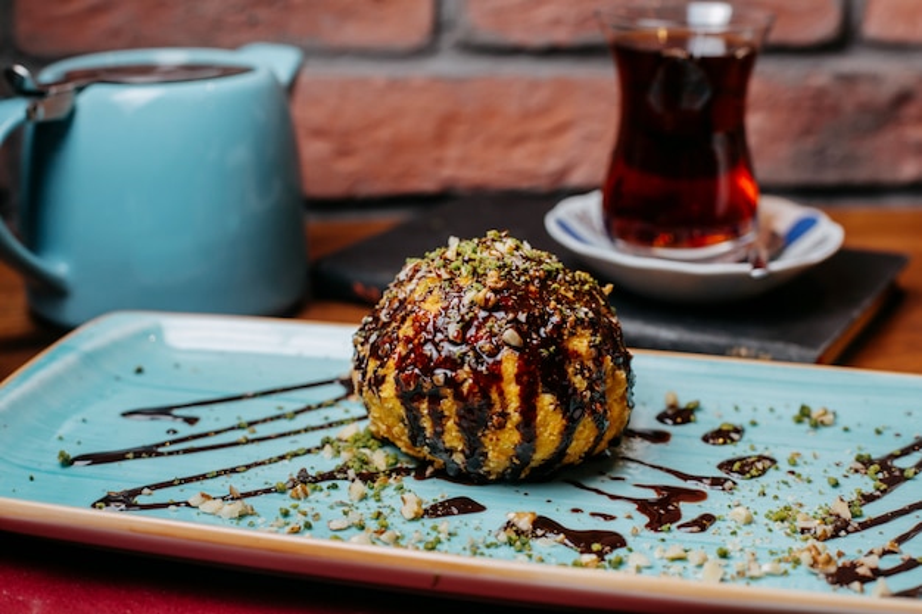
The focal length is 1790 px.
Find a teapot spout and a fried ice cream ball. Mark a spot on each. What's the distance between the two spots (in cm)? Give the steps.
Teapot spout: at (274, 59), depth: about 71.3 cm
Fried ice cream ball: at (494, 361), depth: about 53.9 cm
Offset in the image plane: about 14.3 cm
Depth offset = 71.3 - 53.9 = 17.4 cm
Total distance = sqrt(offset in the image plane^2 + depth offset^2) = sqrt(14.3^2 + 17.4^2) = 22.5 cm
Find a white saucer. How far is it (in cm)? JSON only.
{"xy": [695, 276], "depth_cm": 64.0}
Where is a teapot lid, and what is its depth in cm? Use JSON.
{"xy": [149, 72], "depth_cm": 67.7}
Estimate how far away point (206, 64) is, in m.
0.696
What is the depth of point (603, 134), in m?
0.841
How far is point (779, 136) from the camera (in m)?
0.846
